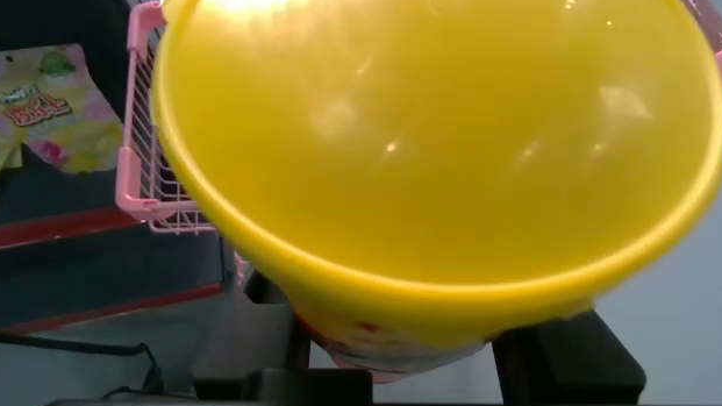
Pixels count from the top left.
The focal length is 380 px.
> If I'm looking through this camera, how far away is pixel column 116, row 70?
Looks like 54.6 centimeters.
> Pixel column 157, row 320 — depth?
Around 101.7 centimeters.
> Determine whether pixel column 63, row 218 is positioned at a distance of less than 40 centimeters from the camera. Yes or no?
No
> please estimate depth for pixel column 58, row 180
The camera is 62.5 centimeters from pixel column 58, row 180.
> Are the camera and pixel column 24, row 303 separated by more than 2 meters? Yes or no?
No
